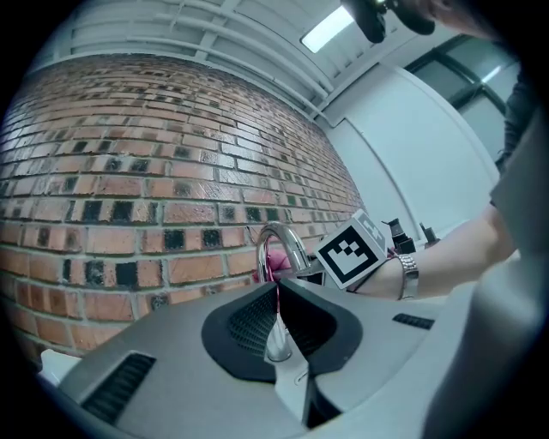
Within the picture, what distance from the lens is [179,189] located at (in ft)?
0.847

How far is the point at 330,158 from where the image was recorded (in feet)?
3.710

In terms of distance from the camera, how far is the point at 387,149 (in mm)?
1013

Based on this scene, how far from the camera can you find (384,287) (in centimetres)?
12.7

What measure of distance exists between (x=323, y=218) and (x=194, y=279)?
55.1 cm

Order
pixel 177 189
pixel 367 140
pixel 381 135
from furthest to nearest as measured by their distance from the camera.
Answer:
pixel 367 140 → pixel 381 135 → pixel 177 189

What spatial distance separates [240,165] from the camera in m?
0.402

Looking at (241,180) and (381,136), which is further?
(381,136)

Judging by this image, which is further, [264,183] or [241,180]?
[264,183]

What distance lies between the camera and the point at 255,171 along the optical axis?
43.1 centimetres

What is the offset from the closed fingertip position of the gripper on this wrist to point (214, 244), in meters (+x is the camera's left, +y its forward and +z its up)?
(0.143, 0.158, -0.006)

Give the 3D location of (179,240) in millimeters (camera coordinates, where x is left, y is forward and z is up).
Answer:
(195, 226, -46)

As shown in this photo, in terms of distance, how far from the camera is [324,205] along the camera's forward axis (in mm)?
645

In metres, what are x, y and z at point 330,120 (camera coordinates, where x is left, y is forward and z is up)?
(-0.777, 1.497, 1.382)

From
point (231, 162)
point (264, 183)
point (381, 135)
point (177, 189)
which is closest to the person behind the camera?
point (177, 189)

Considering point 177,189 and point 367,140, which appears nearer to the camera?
point 177,189

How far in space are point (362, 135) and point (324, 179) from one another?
109.3cm

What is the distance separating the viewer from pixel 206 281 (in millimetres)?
228

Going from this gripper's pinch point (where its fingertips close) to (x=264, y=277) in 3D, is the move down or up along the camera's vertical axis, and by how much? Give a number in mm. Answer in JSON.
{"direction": "down", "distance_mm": 57}

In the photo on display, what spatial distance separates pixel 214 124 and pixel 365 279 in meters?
0.614

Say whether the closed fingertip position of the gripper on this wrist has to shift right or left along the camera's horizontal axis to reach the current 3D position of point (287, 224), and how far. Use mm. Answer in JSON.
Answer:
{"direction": "right", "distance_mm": 32}

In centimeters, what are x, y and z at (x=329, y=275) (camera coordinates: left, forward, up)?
(-7.0, 15.1, -7.5)

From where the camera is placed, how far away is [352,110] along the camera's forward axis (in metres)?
1.238

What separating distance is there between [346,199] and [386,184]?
625 millimetres

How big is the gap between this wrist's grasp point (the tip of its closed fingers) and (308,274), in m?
0.087

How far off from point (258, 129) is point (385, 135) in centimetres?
141.2

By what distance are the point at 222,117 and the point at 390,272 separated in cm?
69.5
